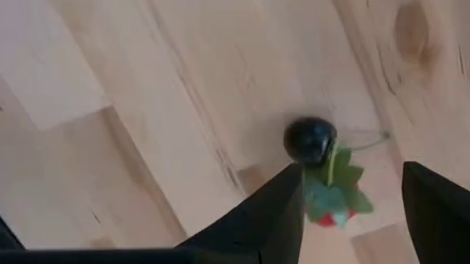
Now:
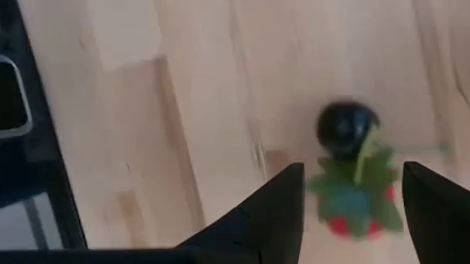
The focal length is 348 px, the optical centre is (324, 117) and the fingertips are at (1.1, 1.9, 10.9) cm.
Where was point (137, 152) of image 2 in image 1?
[101, 198]
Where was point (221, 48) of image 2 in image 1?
[172, 89]
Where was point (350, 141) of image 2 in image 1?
[318, 151]
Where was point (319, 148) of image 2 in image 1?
[290, 160]
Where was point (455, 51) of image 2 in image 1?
[383, 61]
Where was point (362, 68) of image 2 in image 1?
[310, 88]
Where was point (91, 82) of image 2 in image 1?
[26, 144]
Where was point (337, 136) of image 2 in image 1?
[303, 148]
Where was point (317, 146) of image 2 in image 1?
[288, 159]
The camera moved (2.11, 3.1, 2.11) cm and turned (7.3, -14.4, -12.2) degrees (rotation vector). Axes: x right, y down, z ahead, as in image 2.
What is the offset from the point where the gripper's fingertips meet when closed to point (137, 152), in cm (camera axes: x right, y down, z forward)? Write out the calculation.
Same point in image 1: (101, 198)
Lens distortion: small
Corrected for the turn = (101, 198) rotated by (-7.3, 14.4, 12.2) degrees = (190, 197)
Parallax in x = 190 - 137 = 53 px
Pixels from centre = 190 - 324 = -134 px
Depth = (focal length * move right - pixels from centre * move ahead) / parallax = (348 * 2.11 - (-134) * 2.11) / 53 = (734.28 - (-282.74)) / 53 = 1017.02 / 53 = 19.2 cm
Right of the camera = (x - centre x) * depth / focal length = (137 - 324) * 19.2 / 348 = -10.3 cm
Down from the camera = (y - centre y) * depth / focal length = (152 - 117) * 19.2 / 348 = 1.9 cm
From the fingertips = (right, down, depth) - fingertips = (-10.3, 1.9, 19.2) - (1.1, 1.9, 10.9) = (-11.4, 0.0, 8.3) cm
Is that point where the fingertips would close? no
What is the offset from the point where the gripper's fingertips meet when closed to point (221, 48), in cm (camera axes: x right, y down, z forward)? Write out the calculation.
Same point in image 1: (172, 89)
Lens distortion: small
Corrected for the turn = (172, 89) rotated by (-7.3, 14.4, 12.2) degrees = (272, 113)
Parallax in y = 113 - 48 = 65 px
Pixels from centre = 113 - 117 = -4 px
Depth = (focal length * move down - pixels from centre * move ahead) / parallax = (348 * 3.1 - (-4) * 2.11) / 65 = (1078.8 - (-8.44)) / 65 = 1087.24 / 65 = 16.7 cm
Right of the camera = (x - centre x) * depth / focal length = (221 - 324) * 16.7 / 348 = -4.9 cm
Down from the camera = (y - centre y) * depth / focal length = (48 - 117) * 16.7 / 348 = -3.3 cm
From the fingertips = (right, down, depth) - fingertips = (-4.9, -3.3, 16.7) - (1.1, 1.9, 10.9) = (-6.0, -5.2, 5.8) cm
Is that point where the fingertips would close? no
